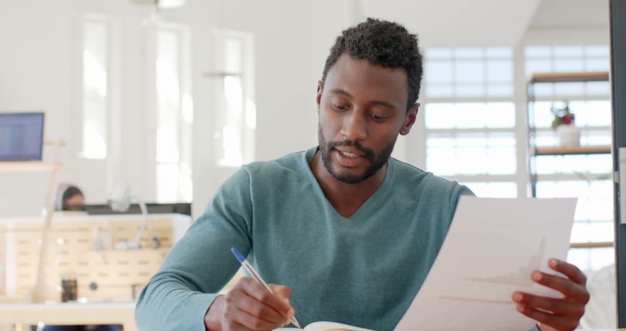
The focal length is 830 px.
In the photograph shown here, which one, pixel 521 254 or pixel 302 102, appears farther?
pixel 302 102

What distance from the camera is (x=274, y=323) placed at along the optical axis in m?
1.02

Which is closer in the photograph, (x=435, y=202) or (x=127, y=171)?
(x=435, y=202)

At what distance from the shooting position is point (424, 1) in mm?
6556

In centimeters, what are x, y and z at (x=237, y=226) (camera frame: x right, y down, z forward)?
(-12, 10, 137)

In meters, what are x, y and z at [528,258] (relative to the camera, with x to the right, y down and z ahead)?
(0.27, 0.12, 1.02)

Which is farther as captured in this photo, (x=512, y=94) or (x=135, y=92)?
(x=512, y=94)

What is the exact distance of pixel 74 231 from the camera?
3.37 meters

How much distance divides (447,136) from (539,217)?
796cm

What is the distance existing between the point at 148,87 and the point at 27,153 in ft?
13.6

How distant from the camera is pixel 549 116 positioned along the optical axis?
8.48 metres

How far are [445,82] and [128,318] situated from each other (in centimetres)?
662

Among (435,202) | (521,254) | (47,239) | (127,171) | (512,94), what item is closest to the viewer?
(521,254)

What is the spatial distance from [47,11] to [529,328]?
6.84m

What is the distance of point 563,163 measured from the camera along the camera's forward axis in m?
8.23

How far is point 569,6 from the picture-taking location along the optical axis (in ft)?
29.7

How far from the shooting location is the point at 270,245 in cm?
137

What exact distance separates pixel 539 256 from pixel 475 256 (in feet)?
0.35

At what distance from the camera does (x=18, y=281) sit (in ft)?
11.0

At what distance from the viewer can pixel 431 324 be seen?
1013 millimetres

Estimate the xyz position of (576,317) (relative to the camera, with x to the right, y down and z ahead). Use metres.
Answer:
(0.35, 0.20, 1.10)

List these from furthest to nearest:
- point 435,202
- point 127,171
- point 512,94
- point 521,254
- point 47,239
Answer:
point 512,94, point 127,171, point 47,239, point 435,202, point 521,254

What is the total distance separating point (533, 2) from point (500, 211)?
232 inches
